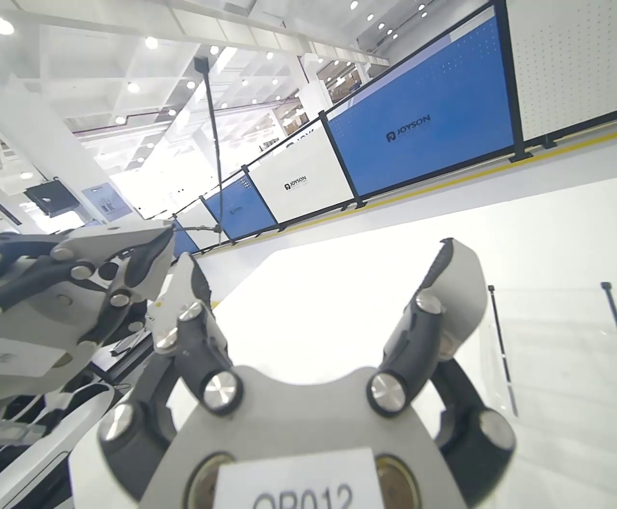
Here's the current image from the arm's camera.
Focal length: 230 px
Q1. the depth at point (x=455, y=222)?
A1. 0.393 m

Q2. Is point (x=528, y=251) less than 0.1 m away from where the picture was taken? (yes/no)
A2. no

